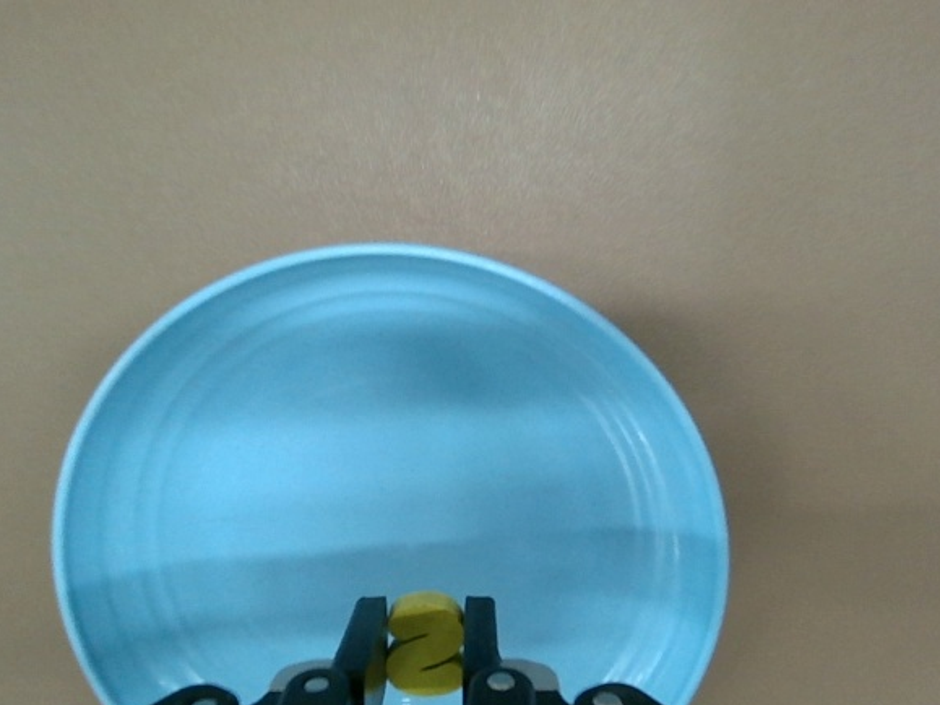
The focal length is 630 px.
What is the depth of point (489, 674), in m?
0.119
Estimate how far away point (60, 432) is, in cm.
20.3
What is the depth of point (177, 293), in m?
0.193
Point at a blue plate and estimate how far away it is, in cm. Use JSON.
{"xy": [390, 421], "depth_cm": 19.6}
